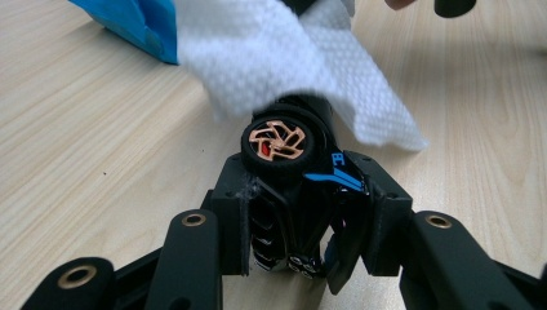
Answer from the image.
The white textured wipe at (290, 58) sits 10.6 cm from the camera.
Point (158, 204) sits 14.3 cm from the camera.
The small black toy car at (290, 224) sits 8.2 cm from the camera.
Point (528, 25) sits 26.6 cm from the camera.
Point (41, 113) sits 18.7 cm from the camera.
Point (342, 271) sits 8.4 cm from the camera.
